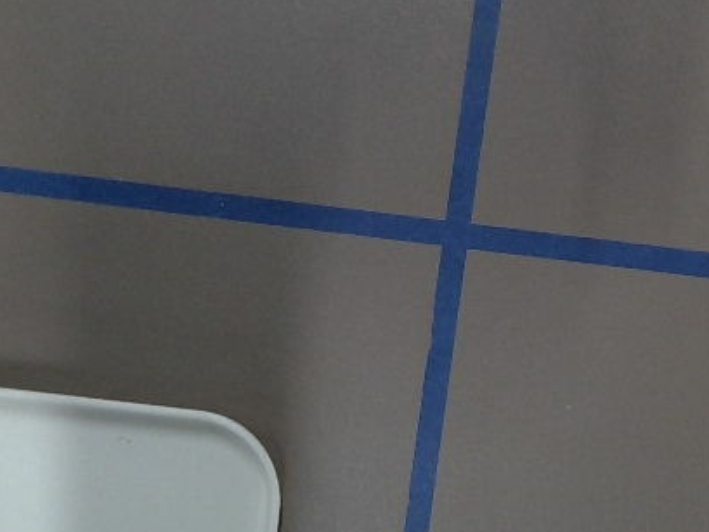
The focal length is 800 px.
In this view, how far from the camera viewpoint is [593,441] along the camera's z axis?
31.4 centimetres

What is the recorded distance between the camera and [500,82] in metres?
0.31

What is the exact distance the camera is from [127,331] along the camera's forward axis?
322 millimetres

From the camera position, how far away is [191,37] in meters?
0.32

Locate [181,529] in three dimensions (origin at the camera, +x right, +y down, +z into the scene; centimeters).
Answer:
(-7.0, 10.6, 31.9)

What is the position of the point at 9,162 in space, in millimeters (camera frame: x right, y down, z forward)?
(-135, -41, 323)

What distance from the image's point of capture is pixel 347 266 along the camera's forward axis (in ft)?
1.04

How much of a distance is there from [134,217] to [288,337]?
77mm

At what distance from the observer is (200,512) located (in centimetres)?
31.9

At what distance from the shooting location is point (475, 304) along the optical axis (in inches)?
12.42

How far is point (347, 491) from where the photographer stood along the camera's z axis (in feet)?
1.05

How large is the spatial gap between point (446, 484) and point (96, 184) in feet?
0.60

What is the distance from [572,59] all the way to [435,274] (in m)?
0.10

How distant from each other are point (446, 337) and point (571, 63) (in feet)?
0.38

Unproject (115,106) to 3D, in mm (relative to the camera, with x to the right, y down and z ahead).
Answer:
(-93, -62, 320)

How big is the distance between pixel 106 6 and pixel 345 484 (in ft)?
0.69

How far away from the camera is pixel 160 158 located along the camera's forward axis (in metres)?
0.32

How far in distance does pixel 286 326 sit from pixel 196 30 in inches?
4.73
